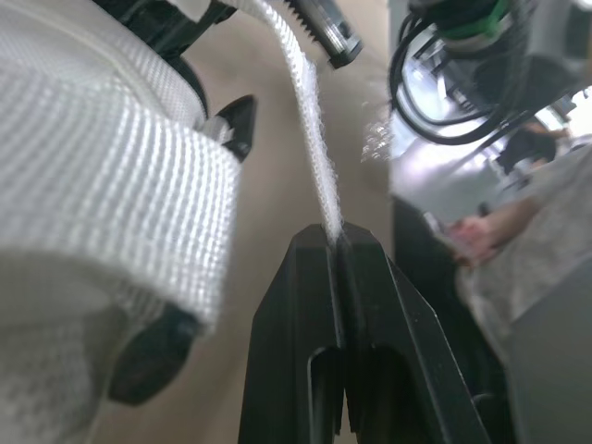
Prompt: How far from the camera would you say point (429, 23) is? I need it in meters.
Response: I'd estimate 0.233 meters.

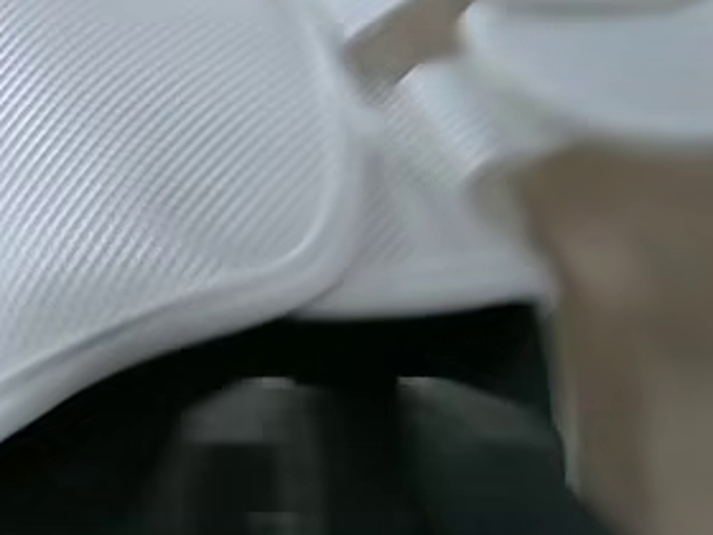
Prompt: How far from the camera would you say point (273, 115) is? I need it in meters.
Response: I'd estimate 0.148 meters.

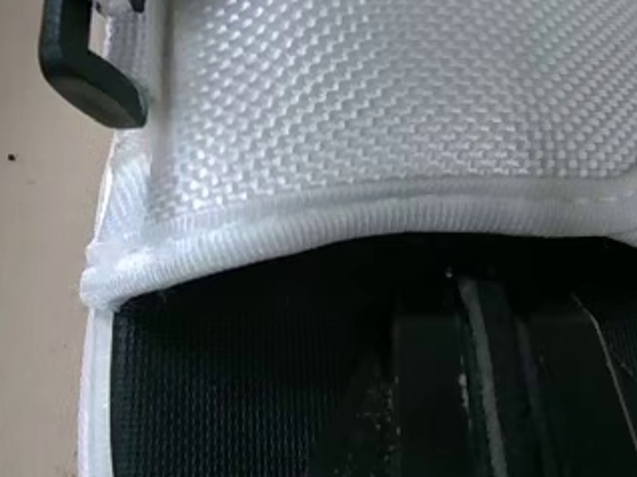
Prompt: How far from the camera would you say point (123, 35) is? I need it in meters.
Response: I'd estimate 0.083 meters.

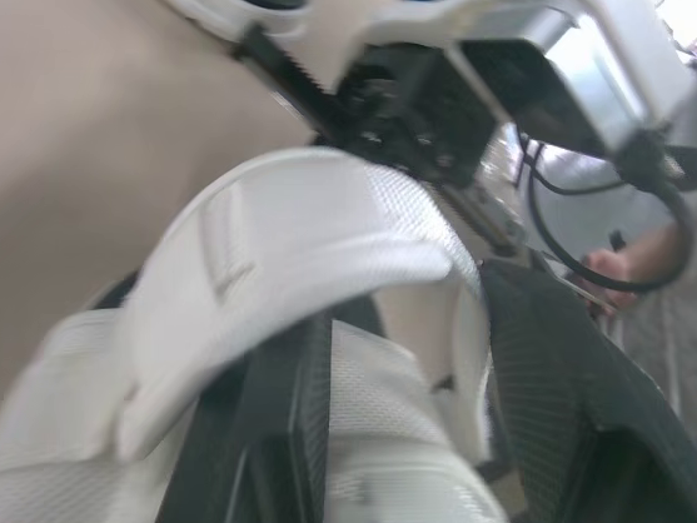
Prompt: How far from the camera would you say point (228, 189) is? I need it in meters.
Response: I'd estimate 0.076 meters.

